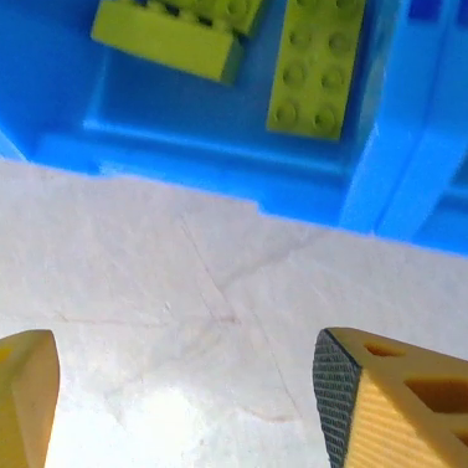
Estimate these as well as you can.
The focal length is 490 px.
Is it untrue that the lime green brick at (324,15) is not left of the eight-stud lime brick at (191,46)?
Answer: no
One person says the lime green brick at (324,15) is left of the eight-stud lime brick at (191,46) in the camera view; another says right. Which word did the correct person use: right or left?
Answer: right
